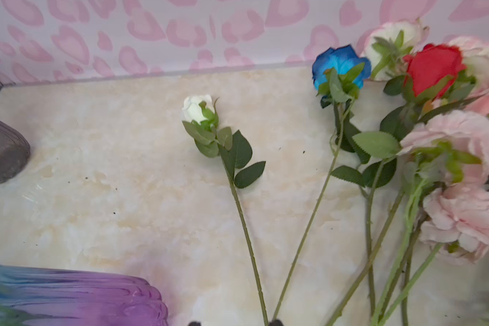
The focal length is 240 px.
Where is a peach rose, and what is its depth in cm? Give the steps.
Position in the image: (472, 221)
Edge pixels: (465, 260), (472, 184)
Apparent span = sqrt((472 - 465)^2 + (260 - 184)^2) = 76 px
True span ≈ 6.9 cm
Depth = focal length * true span / apparent span = 240 * 6.9 / 76 = 21.8 cm
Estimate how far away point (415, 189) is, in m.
0.244
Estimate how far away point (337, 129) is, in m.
0.326
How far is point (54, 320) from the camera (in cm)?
14.9
